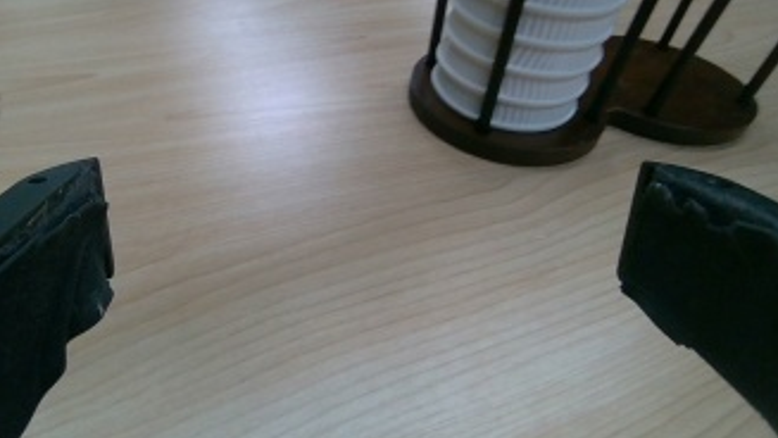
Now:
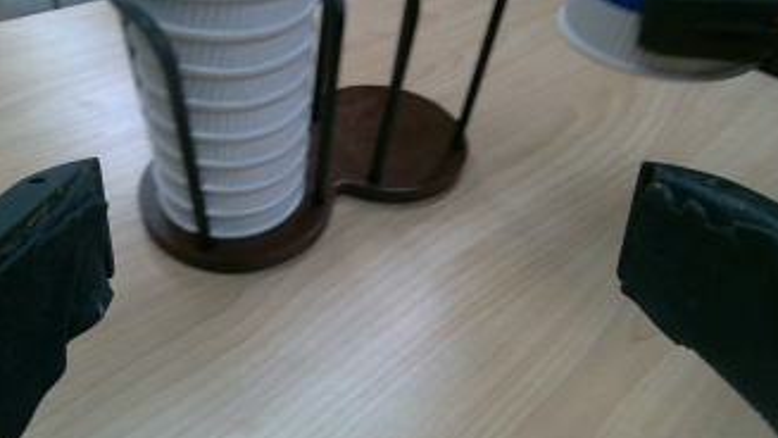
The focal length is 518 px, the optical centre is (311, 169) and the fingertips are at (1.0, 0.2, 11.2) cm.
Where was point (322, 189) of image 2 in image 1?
[598, 109]
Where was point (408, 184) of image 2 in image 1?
[688, 124]
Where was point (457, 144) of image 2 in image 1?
[746, 101]
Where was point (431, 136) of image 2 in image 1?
[716, 92]
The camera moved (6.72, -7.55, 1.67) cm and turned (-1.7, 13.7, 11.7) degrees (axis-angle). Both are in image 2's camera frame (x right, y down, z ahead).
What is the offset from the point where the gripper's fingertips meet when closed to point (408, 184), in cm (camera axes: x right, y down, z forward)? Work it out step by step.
Same point in image 1: (688, 124)
Lens distortion: small
With the camera's turn undone = (688, 124) rotated by (1.7, -13.7, -11.7) degrees = (510, 60)
Parallax in y = 60 − 184 = -124 px
Pixels from centre = 60 − 169 = -109 px
Depth = (focal length × move down − pixels from centre × move ahead) ÷ parallax = (518 × (-7.55) − (-109) × 1.67) ÷ (-124) = (-3910.9 − (-182.03)) ÷ (-124) = -3728.87 ÷ (-124) = 30.1 cm
Right of the camera = (x − centre x) × depth ÷ focal length = (408 − 311) × 30.1 ÷ 518 = 5.6 cm
Down from the camera = (y − centre y) × depth ÷ focal length = (184 − 169) × 30.1 ÷ 518 = 0.9 cm
From the fingertips = (right, down, depth) − fingertips = (5.6, 0.9, 30.1) − (1.0, 0.2, 11.2) = (4.6, 0.7, 18.9) cm
Between the fingers? no
